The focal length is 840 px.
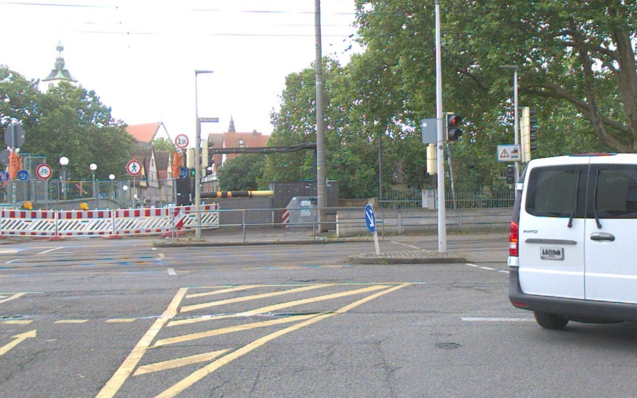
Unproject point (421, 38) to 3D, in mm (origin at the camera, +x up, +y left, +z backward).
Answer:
(5619, -3782, -30710)

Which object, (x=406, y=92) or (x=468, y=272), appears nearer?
(x=468, y=272)

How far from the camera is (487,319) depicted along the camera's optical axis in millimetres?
9983

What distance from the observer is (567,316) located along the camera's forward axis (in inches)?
316

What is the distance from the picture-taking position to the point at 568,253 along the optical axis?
26.4ft

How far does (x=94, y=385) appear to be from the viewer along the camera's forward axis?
6.84 meters

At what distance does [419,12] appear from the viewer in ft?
109

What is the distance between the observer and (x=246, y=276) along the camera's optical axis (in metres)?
15.2

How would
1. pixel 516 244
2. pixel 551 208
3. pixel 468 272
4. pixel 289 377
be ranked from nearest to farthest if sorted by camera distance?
pixel 289 377 → pixel 516 244 → pixel 551 208 → pixel 468 272

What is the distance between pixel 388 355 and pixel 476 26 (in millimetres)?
21838

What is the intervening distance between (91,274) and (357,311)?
760 centimetres

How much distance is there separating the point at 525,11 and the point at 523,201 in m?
20.9

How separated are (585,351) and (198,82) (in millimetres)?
20510

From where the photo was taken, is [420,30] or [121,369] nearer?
[121,369]

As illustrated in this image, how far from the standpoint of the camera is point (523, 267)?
8371 mm

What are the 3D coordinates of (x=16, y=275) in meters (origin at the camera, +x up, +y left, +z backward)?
(-1.42, 5.87, -16.76)

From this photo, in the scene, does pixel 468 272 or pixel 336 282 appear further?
pixel 468 272

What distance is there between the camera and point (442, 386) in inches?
266

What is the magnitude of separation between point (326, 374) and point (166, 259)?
1291 cm

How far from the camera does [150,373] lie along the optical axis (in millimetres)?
7246

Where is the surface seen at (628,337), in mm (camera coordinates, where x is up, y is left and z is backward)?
(-1298, -3038, -8072)

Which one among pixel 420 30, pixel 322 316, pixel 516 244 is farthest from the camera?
pixel 420 30

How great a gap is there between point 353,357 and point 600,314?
7.78 feet
